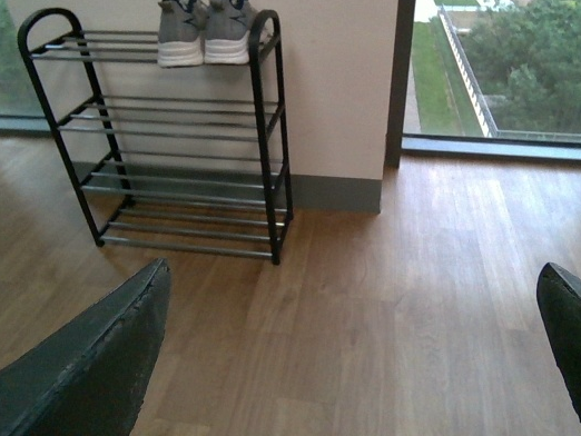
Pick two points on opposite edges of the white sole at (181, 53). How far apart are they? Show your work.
Physical size: about 7.6 cm
Edges: (158, 57), (200, 51)
Apparent size = sqrt((200 - 158)^2 + (57 - 51)^2) = 42 px
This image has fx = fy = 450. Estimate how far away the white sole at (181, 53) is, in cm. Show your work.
Distance from the camera = focal length * physical size / apparent size = 450 * 7.6 / 42 = 81.4 cm
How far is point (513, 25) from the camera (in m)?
1.24
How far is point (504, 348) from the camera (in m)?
0.88
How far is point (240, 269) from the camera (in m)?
1.08
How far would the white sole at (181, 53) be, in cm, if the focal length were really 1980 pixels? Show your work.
Distance from the camera = focal length * physical size / apparent size = 1980 * 7.6 / 42 = 358.3 cm
